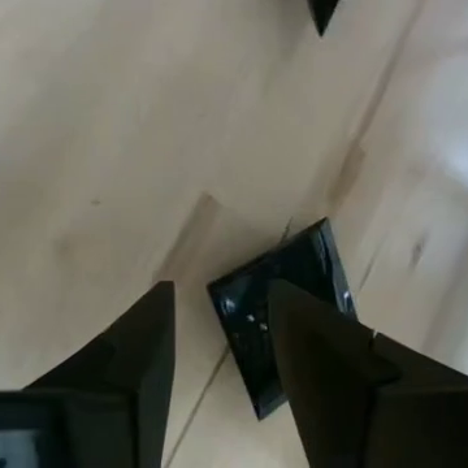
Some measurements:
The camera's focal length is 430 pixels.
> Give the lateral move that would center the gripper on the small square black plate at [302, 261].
right: 4cm
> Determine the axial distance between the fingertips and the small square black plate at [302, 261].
6cm
